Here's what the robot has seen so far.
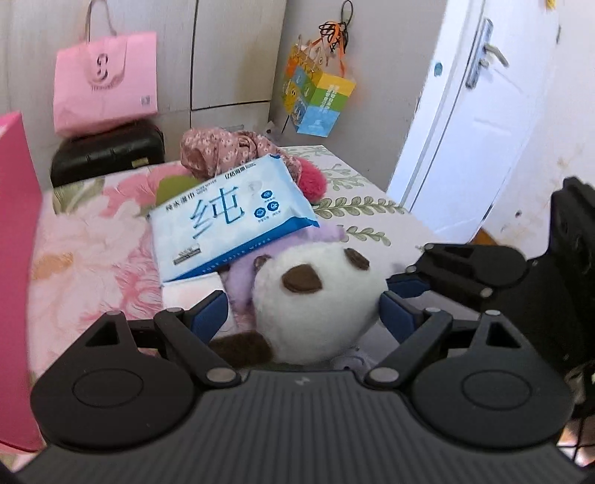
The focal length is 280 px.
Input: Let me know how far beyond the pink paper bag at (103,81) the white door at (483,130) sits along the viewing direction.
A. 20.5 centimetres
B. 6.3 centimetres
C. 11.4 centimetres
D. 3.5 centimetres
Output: A.
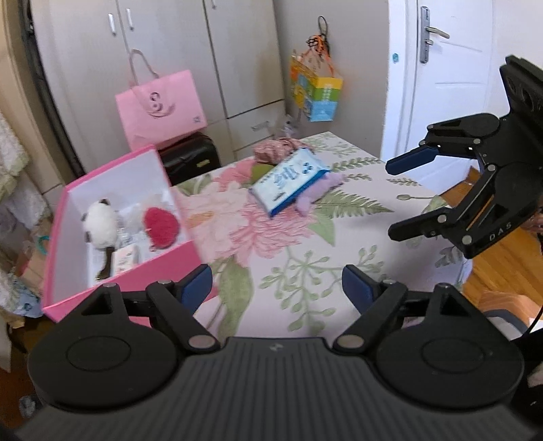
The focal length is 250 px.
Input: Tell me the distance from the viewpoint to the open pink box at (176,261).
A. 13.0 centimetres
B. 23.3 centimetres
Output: B.
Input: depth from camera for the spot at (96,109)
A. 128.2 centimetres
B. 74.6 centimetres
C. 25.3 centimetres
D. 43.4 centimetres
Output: B.
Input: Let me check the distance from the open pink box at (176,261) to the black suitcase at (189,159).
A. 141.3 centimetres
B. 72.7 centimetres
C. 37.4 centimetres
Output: B.
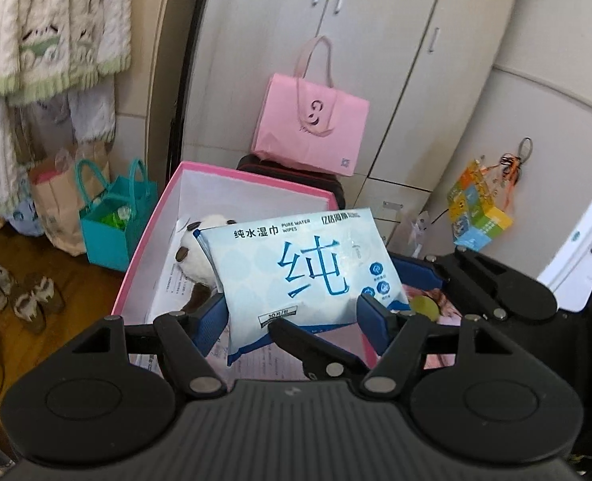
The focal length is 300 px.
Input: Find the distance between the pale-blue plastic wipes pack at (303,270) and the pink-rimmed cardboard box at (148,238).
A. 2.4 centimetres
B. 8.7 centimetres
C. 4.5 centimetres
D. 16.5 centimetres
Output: D.
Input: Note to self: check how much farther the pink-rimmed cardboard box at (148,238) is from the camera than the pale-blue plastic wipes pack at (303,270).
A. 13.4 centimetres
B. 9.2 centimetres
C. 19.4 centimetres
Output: B.
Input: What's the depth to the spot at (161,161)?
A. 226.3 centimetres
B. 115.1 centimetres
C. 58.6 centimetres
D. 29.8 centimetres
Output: B.
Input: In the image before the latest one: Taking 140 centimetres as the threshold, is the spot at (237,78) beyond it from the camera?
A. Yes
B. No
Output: B.
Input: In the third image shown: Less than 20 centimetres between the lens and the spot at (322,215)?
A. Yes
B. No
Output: A.
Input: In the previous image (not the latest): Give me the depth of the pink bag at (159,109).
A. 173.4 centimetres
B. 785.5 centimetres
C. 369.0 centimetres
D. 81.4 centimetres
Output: D.
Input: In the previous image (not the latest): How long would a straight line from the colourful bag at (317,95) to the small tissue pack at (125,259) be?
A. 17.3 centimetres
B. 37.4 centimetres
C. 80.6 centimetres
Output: C.
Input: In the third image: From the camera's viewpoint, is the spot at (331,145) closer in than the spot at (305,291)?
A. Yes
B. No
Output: B.
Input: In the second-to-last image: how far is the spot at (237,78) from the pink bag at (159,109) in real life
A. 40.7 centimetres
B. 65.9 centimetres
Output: A.
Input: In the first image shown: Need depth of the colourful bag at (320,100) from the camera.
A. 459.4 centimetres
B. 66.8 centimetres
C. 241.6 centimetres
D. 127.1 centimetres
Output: B.
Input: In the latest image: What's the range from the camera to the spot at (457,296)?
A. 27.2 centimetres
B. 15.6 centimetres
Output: B.
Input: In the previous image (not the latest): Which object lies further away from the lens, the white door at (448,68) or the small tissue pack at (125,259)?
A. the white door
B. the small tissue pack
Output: A.
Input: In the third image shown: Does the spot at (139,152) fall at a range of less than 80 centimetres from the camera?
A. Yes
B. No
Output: B.
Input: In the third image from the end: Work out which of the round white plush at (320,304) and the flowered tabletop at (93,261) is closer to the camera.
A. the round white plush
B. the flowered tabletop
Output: A.
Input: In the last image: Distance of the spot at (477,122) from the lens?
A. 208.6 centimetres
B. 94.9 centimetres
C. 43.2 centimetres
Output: B.
